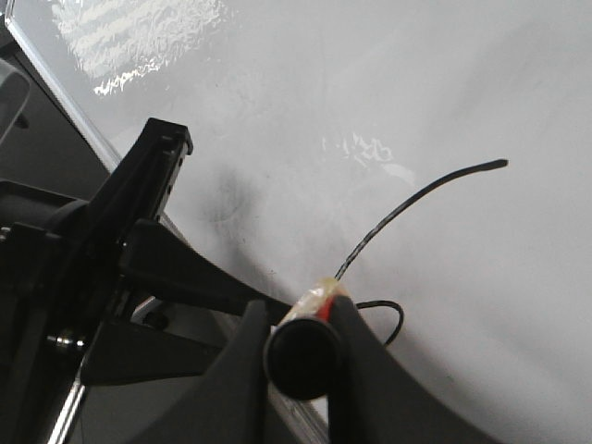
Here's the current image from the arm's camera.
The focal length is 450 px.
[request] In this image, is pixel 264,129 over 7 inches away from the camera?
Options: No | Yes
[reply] Yes
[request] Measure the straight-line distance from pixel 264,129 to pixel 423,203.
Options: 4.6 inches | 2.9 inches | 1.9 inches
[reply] 4.6 inches
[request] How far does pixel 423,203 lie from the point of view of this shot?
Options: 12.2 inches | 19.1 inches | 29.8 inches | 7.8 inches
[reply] 7.8 inches
